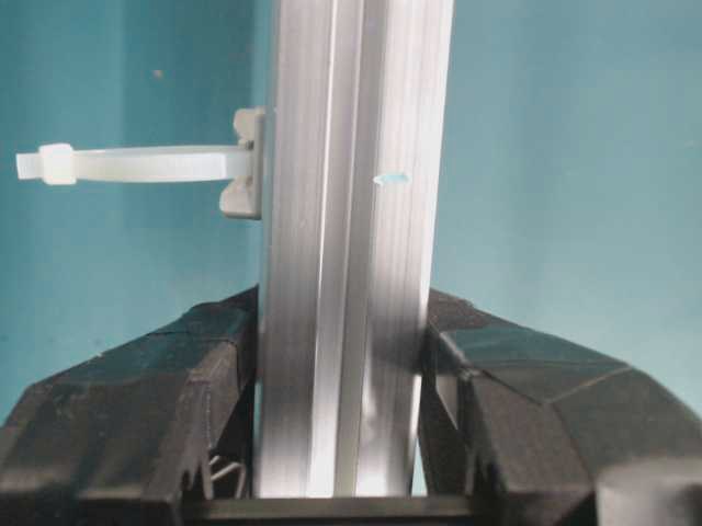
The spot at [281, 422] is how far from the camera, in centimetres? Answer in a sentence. The depth of the spot at [281, 422] is 12.0 centimetres.
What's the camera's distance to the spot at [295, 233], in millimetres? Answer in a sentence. The distance from the camera to the spot at [295, 233] is 115 millimetres.
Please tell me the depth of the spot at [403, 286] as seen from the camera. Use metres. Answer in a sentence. From the lens, the spot at [403, 286] is about 0.119 metres away.
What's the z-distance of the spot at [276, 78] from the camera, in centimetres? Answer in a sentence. From where the picture was taken, the spot at [276, 78] is about 11.2 centimetres away.
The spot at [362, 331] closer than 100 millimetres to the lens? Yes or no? No.
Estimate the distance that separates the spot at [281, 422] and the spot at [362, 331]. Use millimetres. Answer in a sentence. Going straight from the spot at [281, 422] to the spot at [362, 331] covers 21 millimetres.
